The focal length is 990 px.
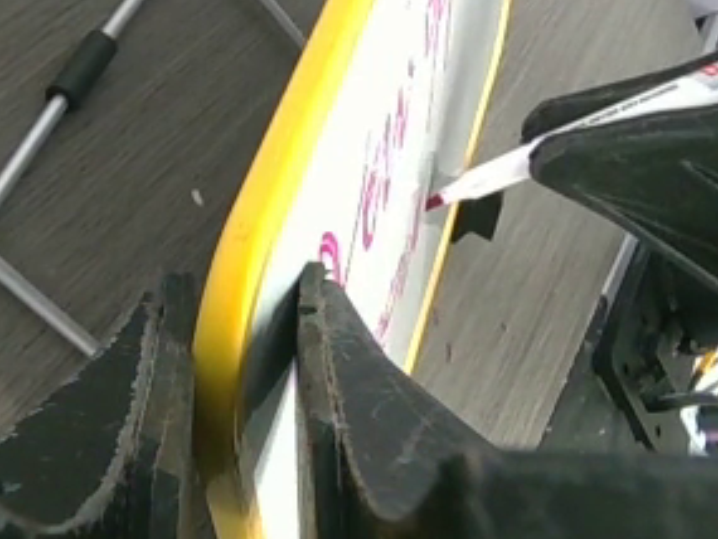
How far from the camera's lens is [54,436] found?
0.275ft

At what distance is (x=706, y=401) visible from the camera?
1.808ft

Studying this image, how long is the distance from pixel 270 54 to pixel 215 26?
27mm

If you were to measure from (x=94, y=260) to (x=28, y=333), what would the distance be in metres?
0.030

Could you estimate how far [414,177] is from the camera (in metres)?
0.240

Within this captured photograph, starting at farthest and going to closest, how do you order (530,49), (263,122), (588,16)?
1. (588,16)
2. (530,49)
3. (263,122)

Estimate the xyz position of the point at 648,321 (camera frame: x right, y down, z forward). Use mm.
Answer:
(149, 26, 534)

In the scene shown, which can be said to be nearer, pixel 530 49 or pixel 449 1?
pixel 449 1

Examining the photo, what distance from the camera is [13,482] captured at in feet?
0.236

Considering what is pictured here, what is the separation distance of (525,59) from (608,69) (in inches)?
4.13

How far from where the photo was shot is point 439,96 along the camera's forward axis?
24.9 centimetres

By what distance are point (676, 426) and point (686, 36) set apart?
1.017 ft

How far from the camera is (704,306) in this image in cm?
54.7

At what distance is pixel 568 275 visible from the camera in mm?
499

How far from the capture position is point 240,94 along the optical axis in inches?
13.11

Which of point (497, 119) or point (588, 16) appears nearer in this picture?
point (497, 119)

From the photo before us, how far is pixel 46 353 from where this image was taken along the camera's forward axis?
257mm

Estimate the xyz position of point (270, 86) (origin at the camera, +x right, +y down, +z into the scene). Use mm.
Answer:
(-31, -65, 347)

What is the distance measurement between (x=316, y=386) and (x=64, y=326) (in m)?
0.176

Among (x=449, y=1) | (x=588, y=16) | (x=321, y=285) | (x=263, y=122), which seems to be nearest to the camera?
(x=321, y=285)

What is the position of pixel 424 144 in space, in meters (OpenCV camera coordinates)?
(0.016, -0.031, 0.243)

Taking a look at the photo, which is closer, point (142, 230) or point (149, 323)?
point (149, 323)
